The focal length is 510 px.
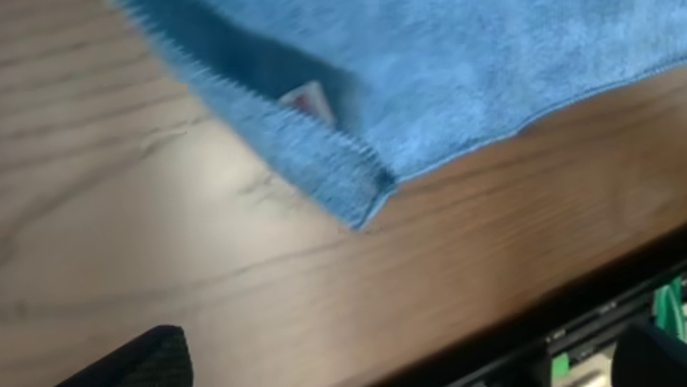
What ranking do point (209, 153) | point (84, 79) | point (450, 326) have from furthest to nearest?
point (450, 326) → point (209, 153) → point (84, 79)

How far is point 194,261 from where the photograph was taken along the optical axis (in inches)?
8.73

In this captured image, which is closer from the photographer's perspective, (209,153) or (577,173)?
(209,153)

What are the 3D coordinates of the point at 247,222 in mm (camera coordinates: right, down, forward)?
(-39, 12, 219)

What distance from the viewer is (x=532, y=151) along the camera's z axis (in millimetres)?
249

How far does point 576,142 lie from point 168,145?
196mm

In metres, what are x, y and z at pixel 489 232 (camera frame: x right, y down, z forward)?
(0.079, 0.021, 0.271)

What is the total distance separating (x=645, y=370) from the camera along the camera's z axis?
0.266ft

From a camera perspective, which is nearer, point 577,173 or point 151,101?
point 151,101

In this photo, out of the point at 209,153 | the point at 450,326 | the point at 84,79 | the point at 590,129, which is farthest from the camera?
the point at 450,326

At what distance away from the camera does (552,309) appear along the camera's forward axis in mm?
325

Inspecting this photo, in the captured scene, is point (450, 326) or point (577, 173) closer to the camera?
point (577, 173)

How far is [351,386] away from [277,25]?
0.216 m

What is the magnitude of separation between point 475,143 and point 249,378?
0.166 metres

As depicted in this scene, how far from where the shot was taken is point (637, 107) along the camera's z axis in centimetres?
25.7

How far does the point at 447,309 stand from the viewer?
29.6cm

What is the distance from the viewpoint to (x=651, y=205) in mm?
309

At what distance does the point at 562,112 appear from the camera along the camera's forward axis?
24.2 cm

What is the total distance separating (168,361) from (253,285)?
0.147 metres

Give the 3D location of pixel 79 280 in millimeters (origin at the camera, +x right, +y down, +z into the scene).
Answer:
(-102, 34, 210)

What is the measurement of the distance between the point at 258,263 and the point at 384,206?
0.062 metres

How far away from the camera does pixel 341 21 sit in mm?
182
